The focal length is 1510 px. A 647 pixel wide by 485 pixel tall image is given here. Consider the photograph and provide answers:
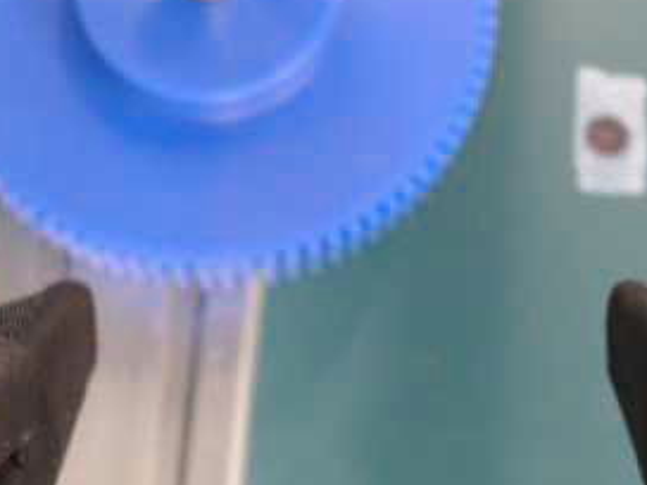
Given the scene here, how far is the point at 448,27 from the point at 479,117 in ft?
0.176

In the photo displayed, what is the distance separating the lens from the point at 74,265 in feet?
1.164

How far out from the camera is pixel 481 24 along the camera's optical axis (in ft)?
1.054

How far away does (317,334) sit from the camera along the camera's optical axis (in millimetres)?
354

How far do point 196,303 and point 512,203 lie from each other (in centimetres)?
8.0

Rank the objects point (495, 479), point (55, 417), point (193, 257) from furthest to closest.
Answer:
point (495, 479) → point (193, 257) → point (55, 417)

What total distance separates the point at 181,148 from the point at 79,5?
0.116ft

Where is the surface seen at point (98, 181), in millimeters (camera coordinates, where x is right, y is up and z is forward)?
(-46, 12, 310)

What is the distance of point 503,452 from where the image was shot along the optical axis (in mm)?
347

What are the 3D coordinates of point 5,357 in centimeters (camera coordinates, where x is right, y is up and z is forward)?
(-2.8, -1.0, 13.6)

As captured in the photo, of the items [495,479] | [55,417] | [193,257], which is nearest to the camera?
[55,417]

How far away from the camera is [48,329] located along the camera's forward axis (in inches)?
5.84

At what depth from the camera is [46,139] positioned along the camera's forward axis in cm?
31.2

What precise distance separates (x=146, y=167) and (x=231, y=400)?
6.4 cm

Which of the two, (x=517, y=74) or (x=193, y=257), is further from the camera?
(x=517, y=74)

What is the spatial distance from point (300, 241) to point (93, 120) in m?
0.049

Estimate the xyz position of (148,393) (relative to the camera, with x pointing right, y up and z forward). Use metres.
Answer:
(-0.040, -0.034, 0.346)

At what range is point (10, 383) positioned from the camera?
0.138m

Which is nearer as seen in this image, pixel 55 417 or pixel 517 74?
pixel 55 417

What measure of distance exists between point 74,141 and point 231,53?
3.7 cm

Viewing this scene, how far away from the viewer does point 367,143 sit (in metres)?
0.313

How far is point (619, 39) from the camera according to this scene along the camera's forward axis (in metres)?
0.377
